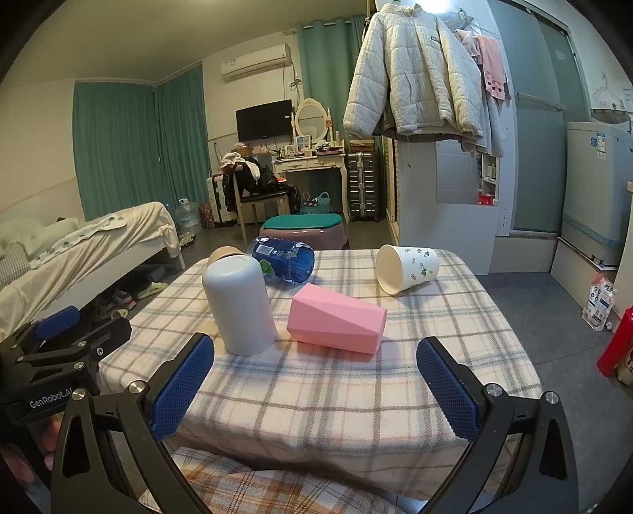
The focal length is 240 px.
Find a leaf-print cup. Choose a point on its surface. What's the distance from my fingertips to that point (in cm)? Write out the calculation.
Where the fingertips would meet: pixel (318, 332), depth ≈ 12.9 cm
Leaf-print cup: pixel (408, 269), depth ≈ 31.4 cm
Forward = object depth - fingertip depth = 31.4 - 12.9 = 18.5 cm
Right of the fingertips ≈ 12.2 cm
Down from the fingertips ≈ -3.1 cm
Straight-line distance = √(forward² + right² + down²) = √(18.5² + 12.2² + (-3.1)²) = 22.4 cm
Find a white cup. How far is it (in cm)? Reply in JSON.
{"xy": [239, 305], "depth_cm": 24.0}
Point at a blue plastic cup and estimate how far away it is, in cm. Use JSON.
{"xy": [283, 263], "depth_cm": 37.6}
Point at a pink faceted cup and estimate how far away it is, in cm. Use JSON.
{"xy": [336, 324], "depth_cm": 23.6}
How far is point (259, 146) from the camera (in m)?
2.666
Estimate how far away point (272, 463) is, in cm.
18.8
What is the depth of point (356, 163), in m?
2.181
